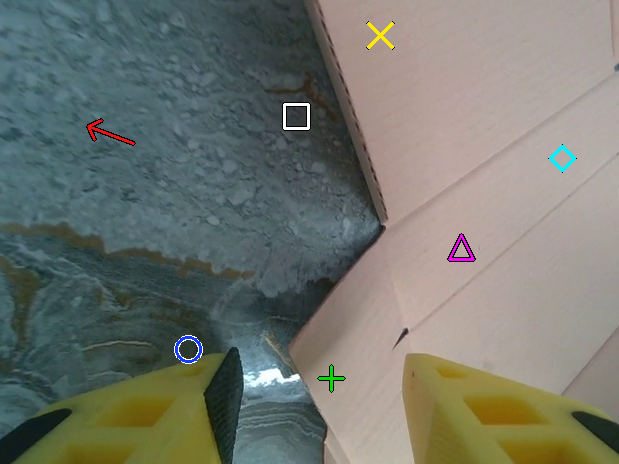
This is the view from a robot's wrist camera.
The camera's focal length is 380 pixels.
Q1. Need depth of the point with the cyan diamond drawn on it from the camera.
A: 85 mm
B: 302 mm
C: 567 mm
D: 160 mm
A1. D: 160 mm

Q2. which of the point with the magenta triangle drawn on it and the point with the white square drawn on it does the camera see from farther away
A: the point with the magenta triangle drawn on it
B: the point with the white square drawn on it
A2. A: the point with the magenta triangle drawn on it

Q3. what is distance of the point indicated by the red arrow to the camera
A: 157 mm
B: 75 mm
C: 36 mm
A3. B: 75 mm

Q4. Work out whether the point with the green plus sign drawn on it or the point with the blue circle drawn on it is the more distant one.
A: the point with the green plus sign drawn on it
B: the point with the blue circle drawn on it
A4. A: the point with the green plus sign drawn on it

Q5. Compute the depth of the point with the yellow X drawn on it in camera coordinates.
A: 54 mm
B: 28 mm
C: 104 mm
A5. C: 104 mm

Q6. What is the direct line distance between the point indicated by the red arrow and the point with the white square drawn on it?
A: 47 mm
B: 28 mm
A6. A: 47 mm

